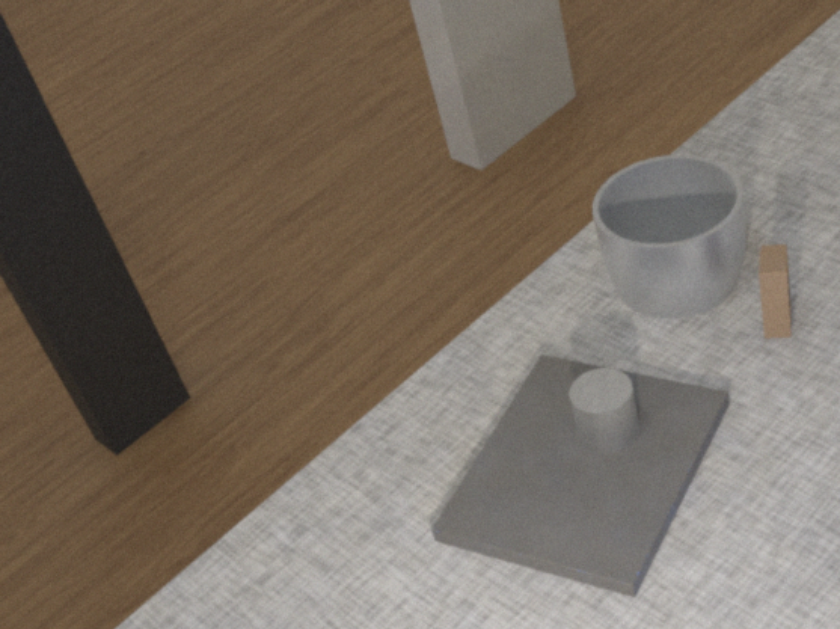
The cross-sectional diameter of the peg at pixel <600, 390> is 4.6 cm.
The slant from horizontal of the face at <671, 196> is 86°.
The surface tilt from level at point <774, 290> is 90°.
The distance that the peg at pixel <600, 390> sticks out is 4.3 cm.
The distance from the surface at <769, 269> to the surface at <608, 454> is 19.0 cm.
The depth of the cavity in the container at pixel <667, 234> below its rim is 7.9 cm.
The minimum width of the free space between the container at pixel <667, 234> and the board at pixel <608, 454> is 7.3 cm.
